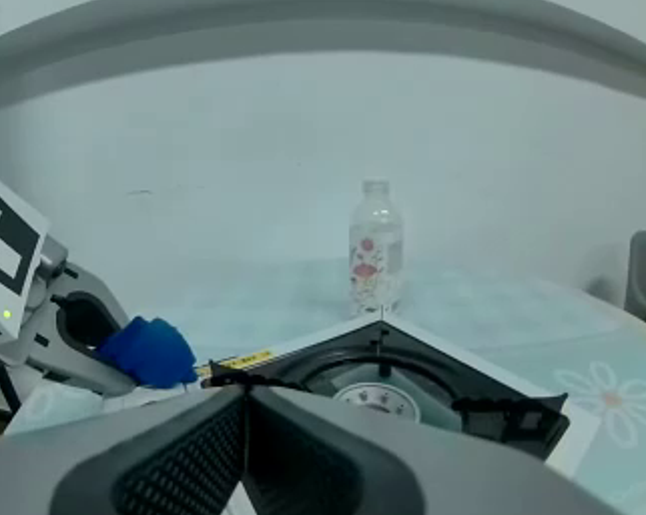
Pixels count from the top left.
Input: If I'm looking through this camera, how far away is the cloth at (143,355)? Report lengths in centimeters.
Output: 21 centimeters from the camera.
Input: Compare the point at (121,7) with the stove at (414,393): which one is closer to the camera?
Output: The stove at (414,393) is closer to the camera.
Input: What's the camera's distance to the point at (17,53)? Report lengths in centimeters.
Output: It's roughly 48 centimeters from the lens.
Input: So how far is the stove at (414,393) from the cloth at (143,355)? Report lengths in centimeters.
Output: I'd say 22 centimeters.
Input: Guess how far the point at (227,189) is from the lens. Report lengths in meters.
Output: The point at (227,189) sits about 0.77 meters away.
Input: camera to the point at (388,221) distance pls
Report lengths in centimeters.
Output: Looks like 45 centimeters.
